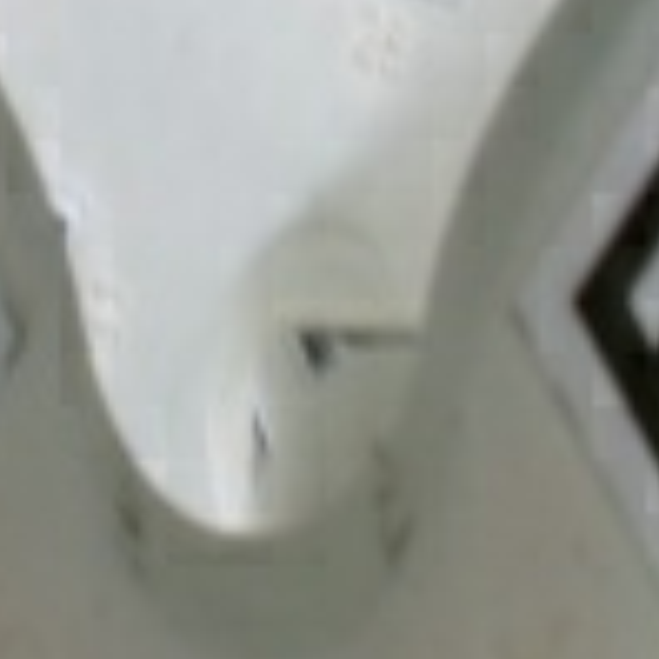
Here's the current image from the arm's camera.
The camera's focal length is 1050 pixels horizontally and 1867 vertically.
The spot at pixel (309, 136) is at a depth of 8.1 in.
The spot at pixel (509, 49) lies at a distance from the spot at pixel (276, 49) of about 1.8 in.
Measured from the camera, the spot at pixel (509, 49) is 8.4 in away.
